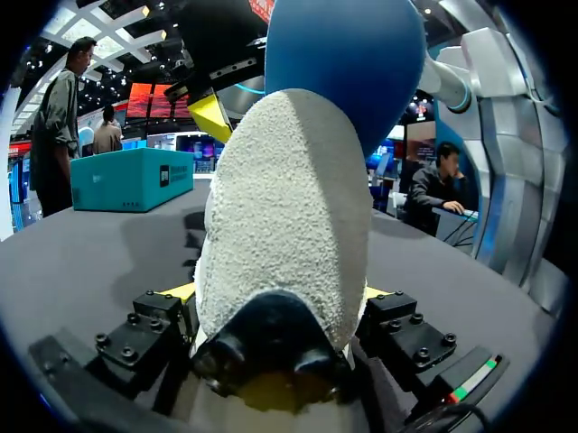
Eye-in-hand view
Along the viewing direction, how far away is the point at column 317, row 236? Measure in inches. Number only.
2.5

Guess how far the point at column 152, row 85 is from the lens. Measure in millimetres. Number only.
3415

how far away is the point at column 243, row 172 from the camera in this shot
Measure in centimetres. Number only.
6.8

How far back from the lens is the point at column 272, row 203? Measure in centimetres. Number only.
6.6

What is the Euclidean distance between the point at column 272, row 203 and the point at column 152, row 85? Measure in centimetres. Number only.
613.7

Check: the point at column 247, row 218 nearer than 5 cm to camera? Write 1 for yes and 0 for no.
0

